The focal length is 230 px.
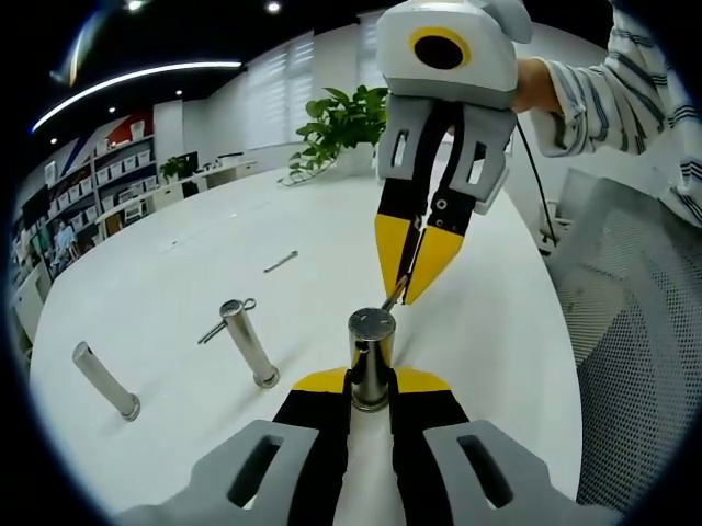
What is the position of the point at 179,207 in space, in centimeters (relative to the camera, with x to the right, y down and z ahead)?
(-66.3, -21.4, 60.0)

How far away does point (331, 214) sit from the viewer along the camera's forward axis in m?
0.416

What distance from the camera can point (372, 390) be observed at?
0.109m

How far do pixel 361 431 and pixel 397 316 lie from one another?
10.1 cm

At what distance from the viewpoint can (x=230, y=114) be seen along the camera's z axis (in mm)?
3085

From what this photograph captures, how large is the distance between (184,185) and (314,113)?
2.899 m

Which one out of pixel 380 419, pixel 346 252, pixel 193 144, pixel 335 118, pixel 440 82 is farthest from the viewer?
pixel 193 144

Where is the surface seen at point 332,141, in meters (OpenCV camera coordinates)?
(-0.115, -0.424, 0.691)

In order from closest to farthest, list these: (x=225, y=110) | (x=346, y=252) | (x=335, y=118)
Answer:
(x=346, y=252), (x=335, y=118), (x=225, y=110)

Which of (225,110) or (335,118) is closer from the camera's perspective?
(335,118)

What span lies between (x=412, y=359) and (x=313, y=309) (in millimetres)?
94

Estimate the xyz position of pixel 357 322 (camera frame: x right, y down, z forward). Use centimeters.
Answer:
(-0.4, 2.3, 9.8)

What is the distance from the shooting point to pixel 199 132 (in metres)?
3.402

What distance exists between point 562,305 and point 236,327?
0.311 metres

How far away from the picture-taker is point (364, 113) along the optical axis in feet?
2.185

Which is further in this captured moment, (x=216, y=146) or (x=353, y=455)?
(x=216, y=146)

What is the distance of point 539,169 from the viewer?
167.6 centimetres

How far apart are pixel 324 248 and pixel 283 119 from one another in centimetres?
344.2

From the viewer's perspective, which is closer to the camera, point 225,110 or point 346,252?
point 346,252

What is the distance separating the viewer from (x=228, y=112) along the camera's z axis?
307.9cm

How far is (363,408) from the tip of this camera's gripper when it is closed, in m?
0.022

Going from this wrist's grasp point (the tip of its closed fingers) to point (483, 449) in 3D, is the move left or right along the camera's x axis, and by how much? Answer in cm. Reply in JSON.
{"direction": "right", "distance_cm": 2.8}

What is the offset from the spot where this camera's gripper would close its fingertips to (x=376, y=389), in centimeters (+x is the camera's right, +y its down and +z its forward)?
(0.1, 0.5, -0.6)

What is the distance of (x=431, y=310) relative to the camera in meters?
0.193

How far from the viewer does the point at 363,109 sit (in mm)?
696

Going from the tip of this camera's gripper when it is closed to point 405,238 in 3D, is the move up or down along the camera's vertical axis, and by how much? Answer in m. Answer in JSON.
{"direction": "up", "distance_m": 0.075}

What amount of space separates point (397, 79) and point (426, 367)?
7.14 inches
